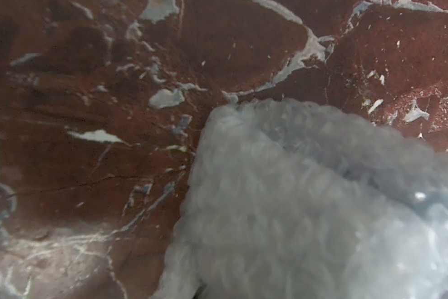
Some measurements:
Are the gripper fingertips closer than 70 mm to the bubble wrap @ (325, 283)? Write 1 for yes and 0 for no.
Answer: 1
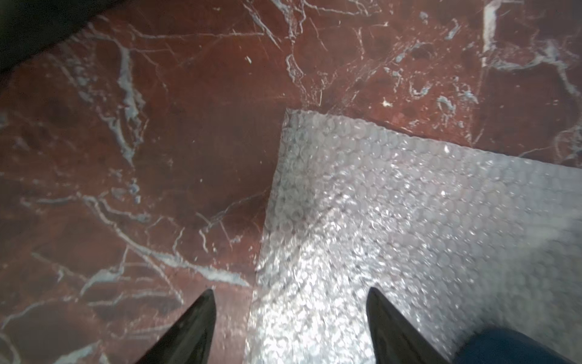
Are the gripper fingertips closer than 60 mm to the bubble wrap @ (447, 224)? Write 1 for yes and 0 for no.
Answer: 0
